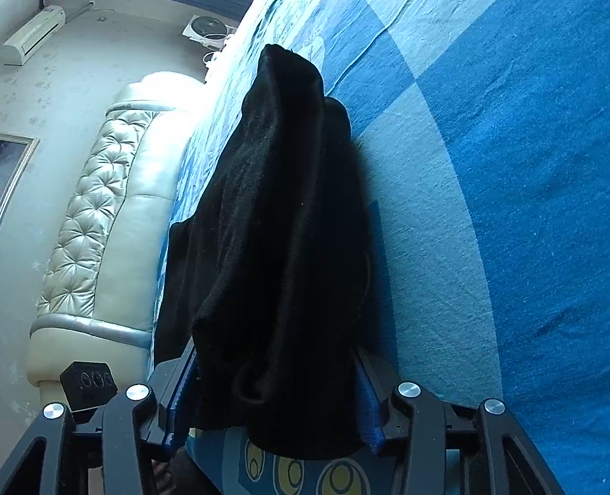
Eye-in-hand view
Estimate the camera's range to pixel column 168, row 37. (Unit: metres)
2.059 metres
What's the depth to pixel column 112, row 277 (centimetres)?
103.7 centimetres
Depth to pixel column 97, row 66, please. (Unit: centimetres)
162.3 centimetres
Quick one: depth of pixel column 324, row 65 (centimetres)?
20.7 centimetres
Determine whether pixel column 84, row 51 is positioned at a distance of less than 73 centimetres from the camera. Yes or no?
no
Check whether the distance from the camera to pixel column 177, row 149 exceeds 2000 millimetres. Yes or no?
no
